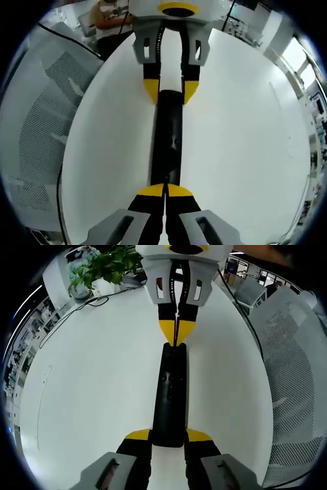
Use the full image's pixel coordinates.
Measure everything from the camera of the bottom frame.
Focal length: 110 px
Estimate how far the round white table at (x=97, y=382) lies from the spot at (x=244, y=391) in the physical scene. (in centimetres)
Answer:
25
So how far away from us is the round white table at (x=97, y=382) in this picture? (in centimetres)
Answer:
16
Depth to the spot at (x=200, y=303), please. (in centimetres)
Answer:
10
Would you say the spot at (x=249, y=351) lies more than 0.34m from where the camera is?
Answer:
Nope.
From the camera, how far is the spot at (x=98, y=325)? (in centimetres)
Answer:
24
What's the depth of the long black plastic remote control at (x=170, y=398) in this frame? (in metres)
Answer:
0.13
